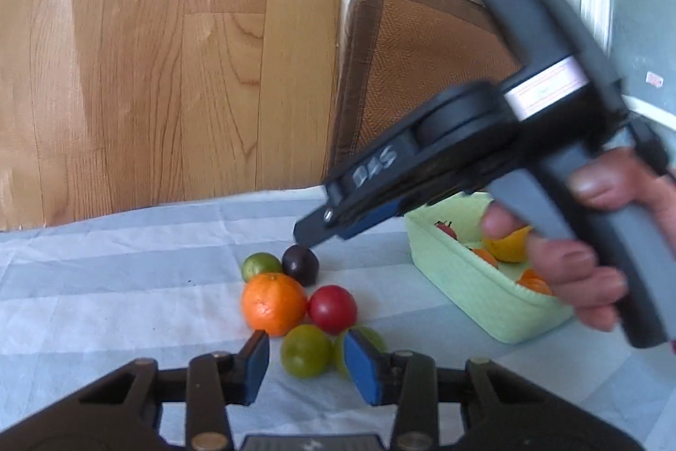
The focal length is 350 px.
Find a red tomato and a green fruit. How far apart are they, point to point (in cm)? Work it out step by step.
Red tomato: at (332, 308), depth: about 19.7 cm
Green fruit: at (306, 348), depth: about 16.6 cm
Offset in the image plane: about 2.1 cm
Depth offset = 19.7 - 16.6 = 3.1 cm
Distance = sqrt(offset in the image plane^2 + depth offset^2) = sqrt(2.1^2 + 3.1^2) = 3.7 cm
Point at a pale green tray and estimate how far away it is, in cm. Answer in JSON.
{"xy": [511, 312], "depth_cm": 18.7}
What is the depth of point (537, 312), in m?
0.174
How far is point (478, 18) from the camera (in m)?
0.365
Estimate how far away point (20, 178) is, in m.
0.286
